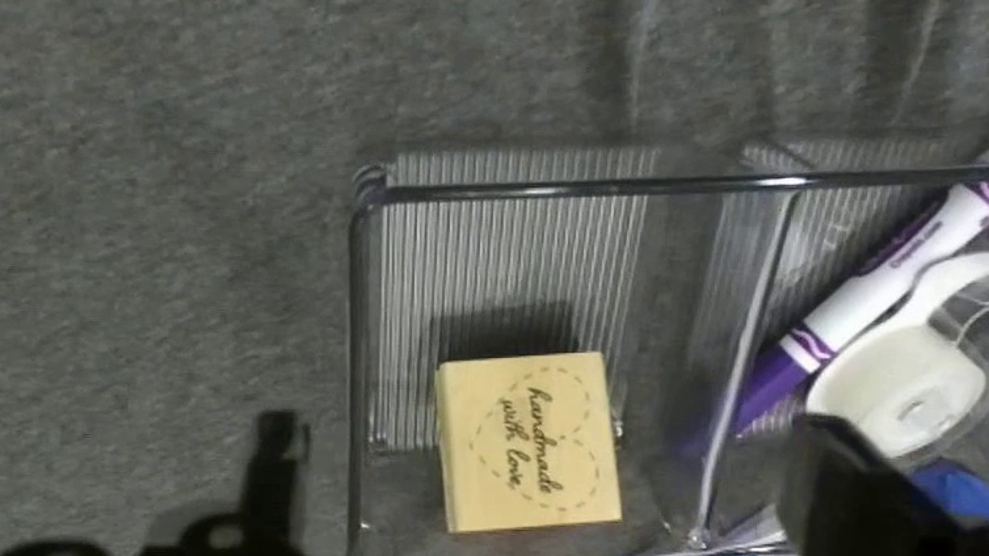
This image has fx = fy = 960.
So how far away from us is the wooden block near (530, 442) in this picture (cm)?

I'd estimate 29.6 cm.

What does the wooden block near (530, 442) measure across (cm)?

roughly 5.5 cm

